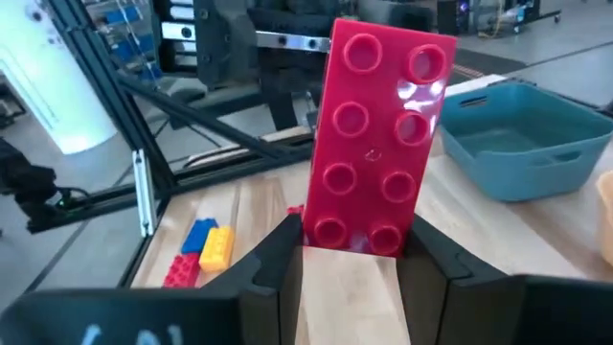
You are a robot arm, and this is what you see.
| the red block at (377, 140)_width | 3 cm |
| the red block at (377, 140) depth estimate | 9 cm |
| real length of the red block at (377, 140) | 6 cm |
